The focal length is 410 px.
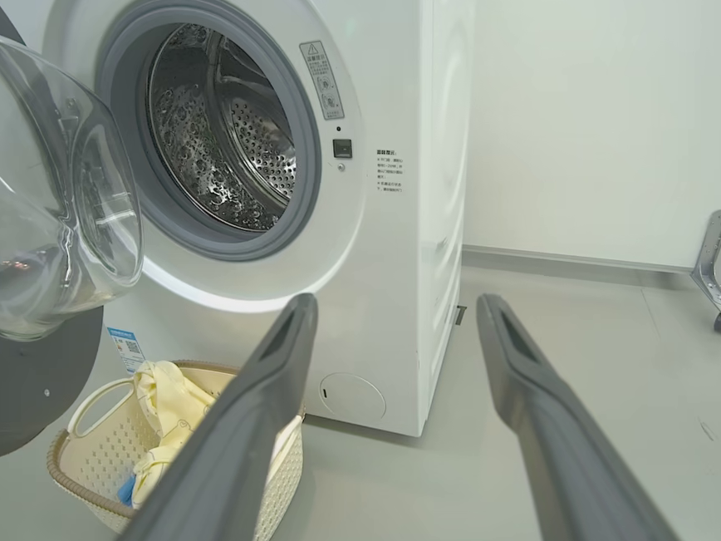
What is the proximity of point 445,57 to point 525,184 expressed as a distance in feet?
2.006

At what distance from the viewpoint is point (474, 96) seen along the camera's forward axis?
0.985m

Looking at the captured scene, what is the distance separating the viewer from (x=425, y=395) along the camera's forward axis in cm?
64.2

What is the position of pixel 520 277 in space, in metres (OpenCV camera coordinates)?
(0.459, 0.017, 1.163)

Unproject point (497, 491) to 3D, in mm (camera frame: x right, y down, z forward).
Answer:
(204, 329, 577)

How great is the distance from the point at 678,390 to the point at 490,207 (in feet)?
1.959

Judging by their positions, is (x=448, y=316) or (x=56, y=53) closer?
(x=56, y=53)

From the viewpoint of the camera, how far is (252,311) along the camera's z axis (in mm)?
625

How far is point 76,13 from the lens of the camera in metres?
0.532

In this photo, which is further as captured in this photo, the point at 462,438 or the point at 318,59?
the point at 462,438

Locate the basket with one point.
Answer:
(98, 445)

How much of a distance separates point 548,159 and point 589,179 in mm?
110

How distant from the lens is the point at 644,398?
28.28 inches

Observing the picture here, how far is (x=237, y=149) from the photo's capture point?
86.0cm

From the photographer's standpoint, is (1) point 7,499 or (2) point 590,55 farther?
(2) point 590,55

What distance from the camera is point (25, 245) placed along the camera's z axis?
36.2cm

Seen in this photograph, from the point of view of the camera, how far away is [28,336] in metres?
0.379

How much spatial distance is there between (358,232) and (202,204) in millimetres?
341
